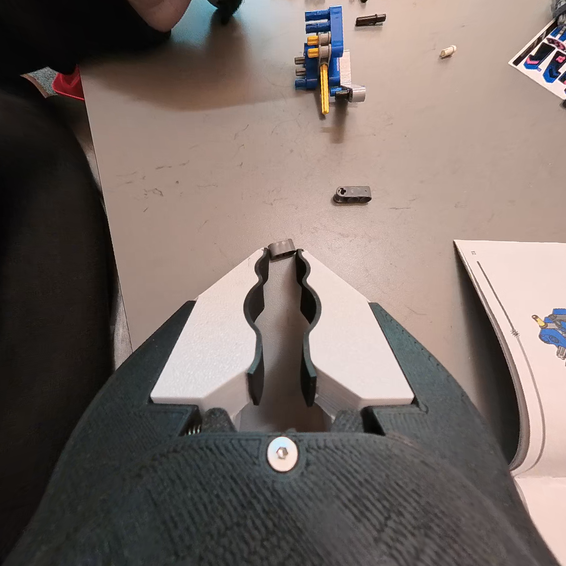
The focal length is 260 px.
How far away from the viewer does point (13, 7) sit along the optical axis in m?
0.152

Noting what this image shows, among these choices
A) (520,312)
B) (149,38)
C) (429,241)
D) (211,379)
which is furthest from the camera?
(149,38)

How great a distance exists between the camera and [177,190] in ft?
0.535

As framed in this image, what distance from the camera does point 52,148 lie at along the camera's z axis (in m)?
0.169

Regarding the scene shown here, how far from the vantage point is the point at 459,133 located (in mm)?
183

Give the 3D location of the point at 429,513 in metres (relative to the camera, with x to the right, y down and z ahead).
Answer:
(0.024, 0.038, 0.044)

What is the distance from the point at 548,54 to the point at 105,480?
1.222ft

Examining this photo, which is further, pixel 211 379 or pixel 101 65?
pixel 101 65

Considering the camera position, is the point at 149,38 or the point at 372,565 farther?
the point at 149,38

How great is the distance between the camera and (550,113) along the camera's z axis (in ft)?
0.626

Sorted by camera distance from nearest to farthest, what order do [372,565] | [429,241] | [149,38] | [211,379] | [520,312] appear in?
[372,565], [211,379], [520,312], [429,241], [149,38]

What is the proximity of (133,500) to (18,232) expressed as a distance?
0.171 metres

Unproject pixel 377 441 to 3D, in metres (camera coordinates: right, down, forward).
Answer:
(0.019, 0.032, 0.053)

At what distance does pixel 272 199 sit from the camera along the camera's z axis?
0.540 ft

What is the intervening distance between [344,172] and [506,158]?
118 mm

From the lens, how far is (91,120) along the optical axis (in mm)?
172

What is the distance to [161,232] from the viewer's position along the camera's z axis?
0.156 metres

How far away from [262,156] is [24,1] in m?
0.170

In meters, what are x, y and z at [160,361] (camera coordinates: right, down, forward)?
(-0.034, 0.022, 0.072)

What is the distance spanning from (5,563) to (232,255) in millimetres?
129

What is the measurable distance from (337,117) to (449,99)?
8.9cm

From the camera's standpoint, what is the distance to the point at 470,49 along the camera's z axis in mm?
204

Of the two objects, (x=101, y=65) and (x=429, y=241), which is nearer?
(x=429, y=241)
